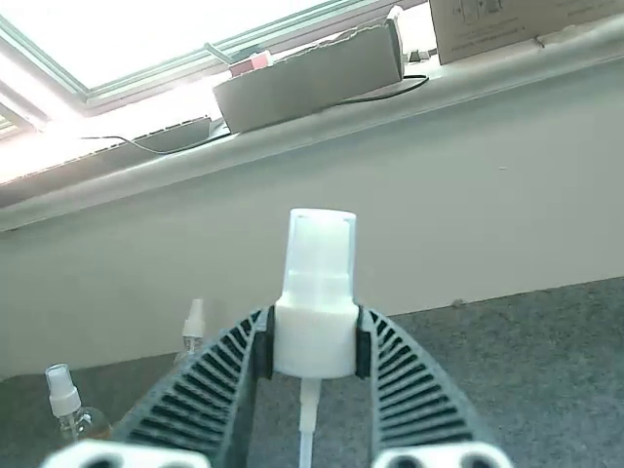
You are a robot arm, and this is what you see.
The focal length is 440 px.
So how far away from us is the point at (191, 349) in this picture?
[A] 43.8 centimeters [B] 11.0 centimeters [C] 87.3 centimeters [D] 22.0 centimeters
A
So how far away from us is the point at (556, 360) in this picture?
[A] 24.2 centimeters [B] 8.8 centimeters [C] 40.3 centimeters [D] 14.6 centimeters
C
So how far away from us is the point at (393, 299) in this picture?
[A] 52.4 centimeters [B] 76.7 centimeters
A
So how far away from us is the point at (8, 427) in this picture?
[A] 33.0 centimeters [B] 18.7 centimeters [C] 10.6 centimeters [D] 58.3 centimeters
D
